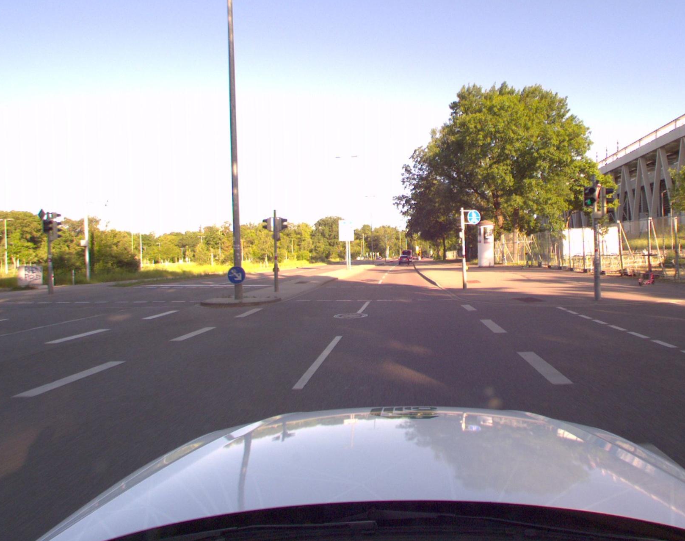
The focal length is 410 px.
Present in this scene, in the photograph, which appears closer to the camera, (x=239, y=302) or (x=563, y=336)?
(x=563, y=336)

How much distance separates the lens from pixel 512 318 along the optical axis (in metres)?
8.77

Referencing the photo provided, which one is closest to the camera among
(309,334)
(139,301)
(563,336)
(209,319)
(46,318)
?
(563,336)

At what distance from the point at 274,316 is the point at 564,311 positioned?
7.17 m

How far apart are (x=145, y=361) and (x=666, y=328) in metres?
8.68

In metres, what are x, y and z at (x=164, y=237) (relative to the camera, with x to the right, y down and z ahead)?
(-31.96, -6.18, 80.86)

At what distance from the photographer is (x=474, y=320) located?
879 centimetres

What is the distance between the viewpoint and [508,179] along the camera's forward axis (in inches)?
1481

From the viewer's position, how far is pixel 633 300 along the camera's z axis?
10.1 metres

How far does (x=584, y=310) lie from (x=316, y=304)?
774 centimetres

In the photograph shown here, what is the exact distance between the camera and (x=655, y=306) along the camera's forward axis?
909 cm

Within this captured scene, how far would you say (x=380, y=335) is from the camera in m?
7.76

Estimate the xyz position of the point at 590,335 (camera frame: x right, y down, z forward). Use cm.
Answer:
(426, 111, 655)

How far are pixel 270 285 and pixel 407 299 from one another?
10.5 meters

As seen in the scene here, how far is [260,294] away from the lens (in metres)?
16.9

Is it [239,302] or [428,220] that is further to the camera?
[428,220]

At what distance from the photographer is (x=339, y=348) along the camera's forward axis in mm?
6874

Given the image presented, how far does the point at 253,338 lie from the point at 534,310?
21.7ft

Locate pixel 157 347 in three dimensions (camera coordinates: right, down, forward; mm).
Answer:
(-3138, 1306, 7739)

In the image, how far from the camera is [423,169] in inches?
2745

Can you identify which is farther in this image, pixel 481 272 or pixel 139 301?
pixel 481 272

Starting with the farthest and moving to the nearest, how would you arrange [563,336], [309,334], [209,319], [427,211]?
[427,211], [209,319], [309,334], [563,336]

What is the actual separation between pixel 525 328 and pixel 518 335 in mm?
610
